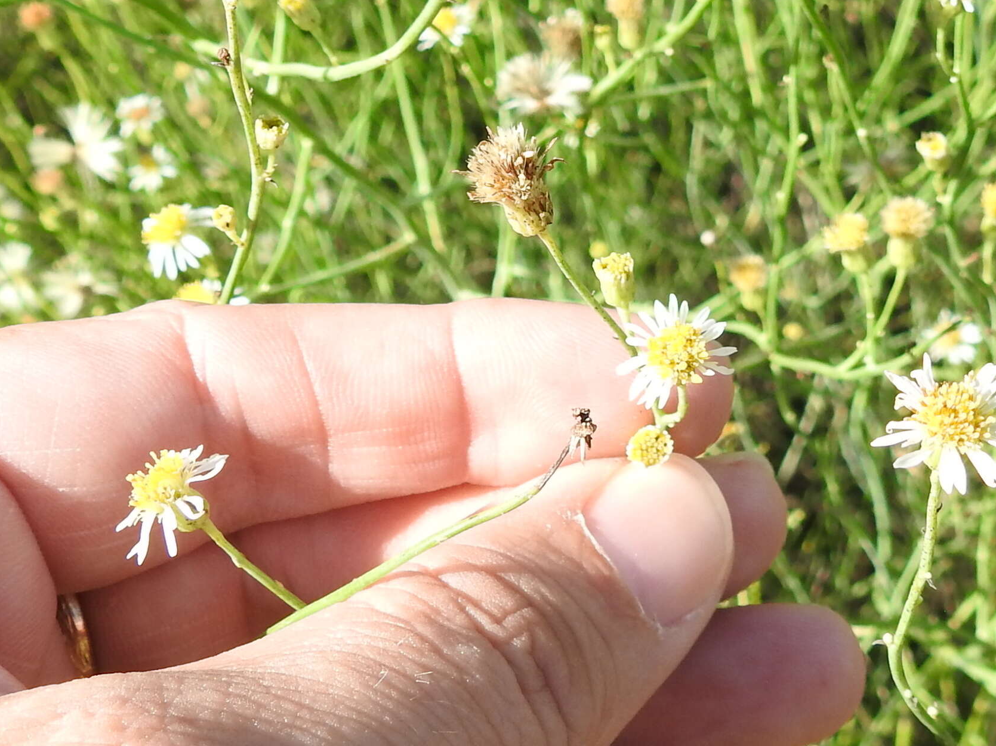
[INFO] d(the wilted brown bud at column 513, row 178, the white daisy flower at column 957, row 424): 5.1 cm.
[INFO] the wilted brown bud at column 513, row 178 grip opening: 0.9 cm.
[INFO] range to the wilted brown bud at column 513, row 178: 13.4 cm.
